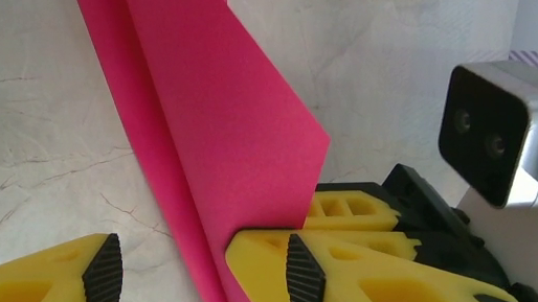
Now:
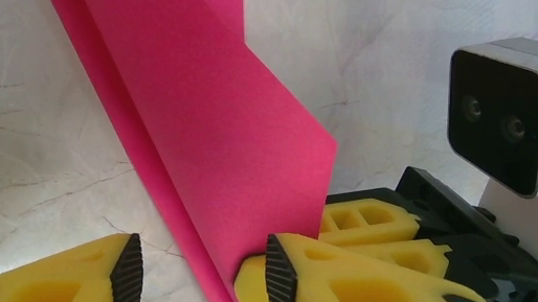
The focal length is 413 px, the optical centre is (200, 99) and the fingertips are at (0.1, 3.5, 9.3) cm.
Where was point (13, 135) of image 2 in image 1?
[29, 119]
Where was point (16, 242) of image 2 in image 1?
[28, 210]
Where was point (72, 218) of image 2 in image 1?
[75, 193]
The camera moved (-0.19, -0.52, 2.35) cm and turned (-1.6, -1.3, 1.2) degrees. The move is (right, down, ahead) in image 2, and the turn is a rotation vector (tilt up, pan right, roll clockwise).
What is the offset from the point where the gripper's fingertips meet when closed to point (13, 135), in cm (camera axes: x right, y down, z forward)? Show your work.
In image 1: (29, 119)
Lens distortion: small
Corrected for the turn = (29, 119) rotated by (1.6, 1.3, -1.2) degrees = (40, 111)
Disparity in x = 40 - 13 = 27 px
Pixels from centre = 40 - 200 = -160 px
Depth = (focal length * move right - pixels from centre * move ahead) / disparity = (413 * (-0.19) - (-160) * 2.35) / 27 = (-78.47 - (-376)) / 27 = 297.53 / 27 = 11.0 cm
Right of the camera = (x - centre x) * depth / focal length = (13 - 200) * 11.0 / 413 = -5.0 cm
Down from the camera = (y - centre y) * depth / focal length = (135 - 99) * 11.0 / 413 = 1.0 cm
Offset = (right, down, depth) - fingertips = (-5.0, 1.0, 11.0) - (0.1, 3.5, 9.3) = (-5.1, -2.5, 1.7) cm
Between the fingers? no
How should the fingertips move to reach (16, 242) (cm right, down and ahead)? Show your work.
In image 1: (28, 210)
Lens distortion: small
Corrected for the turn = (28, 210) rotated by (1.6, 1.3, -1.2) degrees = (42, 200)
Disparity in y = 200 - 242 = -42 px
Pixels from centre = 200 - 99 = 101 px
Depth = (focal length * move down - pixels from centre * move ahead) / disparity = (413 * (-0.52) - 101 * 2.35) / (-42) = (-214.76 - 237.35) / (-42) = -452.11 / (-42) = 10.8 cm
Right of the camera = (x - centre x) * depth / focal length = (16 - 200) * 10.8 / 413 = -4.8 cm
Down from the camera = (y - centre y) * depth / focal length = (242 - 99) * 10.8 / 413 = 3.7 cm
Offset = (right, down, depth) - fingertips = (-4.8, 3.7, 10.8) - (0.1, 3.5, 9.3) = (-4.9, 0.2, 1.5) cm
Between the fingers? maybe
